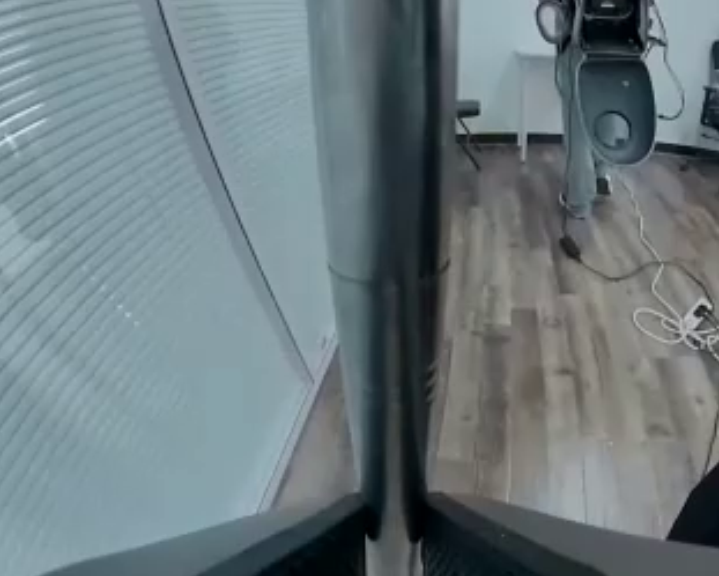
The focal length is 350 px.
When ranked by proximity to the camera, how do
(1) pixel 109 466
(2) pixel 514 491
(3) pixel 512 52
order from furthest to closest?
(3) pixel 512 52
(2) pixel 514 491
(1) pixel 109 466

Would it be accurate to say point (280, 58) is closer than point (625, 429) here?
No

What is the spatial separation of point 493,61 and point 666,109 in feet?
4.422

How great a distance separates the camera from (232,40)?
67.2 cm

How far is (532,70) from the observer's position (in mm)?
2058

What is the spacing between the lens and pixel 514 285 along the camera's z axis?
122.6 centimetres

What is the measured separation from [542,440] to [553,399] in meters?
0.135

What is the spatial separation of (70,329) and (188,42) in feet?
1.758

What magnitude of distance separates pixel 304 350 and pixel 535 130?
2.388 meters

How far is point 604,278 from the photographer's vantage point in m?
1.159

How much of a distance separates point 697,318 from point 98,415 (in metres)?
1.609

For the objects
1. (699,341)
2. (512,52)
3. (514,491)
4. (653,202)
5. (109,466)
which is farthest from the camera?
(512,52)

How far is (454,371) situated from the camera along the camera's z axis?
990 mm

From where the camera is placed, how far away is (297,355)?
996 mm

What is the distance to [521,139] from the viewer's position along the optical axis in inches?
91.04

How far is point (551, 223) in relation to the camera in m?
1.519

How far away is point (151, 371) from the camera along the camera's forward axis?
21.82 inches

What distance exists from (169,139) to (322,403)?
0.775m

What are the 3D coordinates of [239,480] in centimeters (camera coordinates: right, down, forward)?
(-29.8, 45.5, 75.0)

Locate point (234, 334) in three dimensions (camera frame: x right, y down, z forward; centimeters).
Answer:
(-28.5, 10.1, 77.3)

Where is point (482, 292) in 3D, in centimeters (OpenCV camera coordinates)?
(44.9, 1.2, 123.3)

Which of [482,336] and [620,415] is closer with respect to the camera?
[620,415]
